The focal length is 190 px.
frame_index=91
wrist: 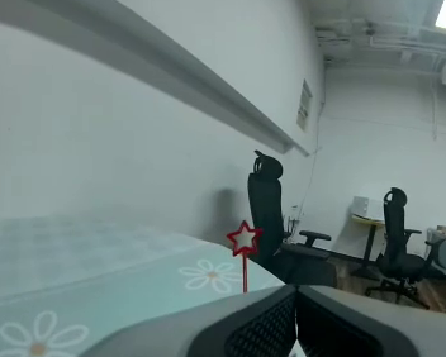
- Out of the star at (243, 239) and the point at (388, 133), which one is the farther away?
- the point at (388, 133)
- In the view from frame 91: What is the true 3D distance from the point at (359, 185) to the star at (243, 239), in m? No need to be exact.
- 2.7 metres
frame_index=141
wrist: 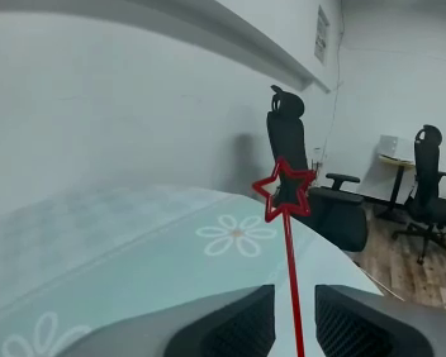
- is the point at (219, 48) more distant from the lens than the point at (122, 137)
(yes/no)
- yes
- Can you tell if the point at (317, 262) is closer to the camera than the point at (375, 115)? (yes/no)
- yes
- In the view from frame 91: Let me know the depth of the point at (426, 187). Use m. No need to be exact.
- 1.6 metres
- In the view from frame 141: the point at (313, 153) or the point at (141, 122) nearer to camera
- the point at (141, 122)
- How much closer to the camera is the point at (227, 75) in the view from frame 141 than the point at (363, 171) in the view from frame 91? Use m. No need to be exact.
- 1.1 metres
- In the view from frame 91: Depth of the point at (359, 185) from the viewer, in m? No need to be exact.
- 2.2 metres
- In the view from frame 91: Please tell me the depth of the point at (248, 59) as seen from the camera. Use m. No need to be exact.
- 1.1 metres
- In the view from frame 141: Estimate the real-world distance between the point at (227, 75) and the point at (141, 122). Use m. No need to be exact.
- 0.6 metres
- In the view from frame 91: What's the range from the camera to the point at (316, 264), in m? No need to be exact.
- 1.1 metres
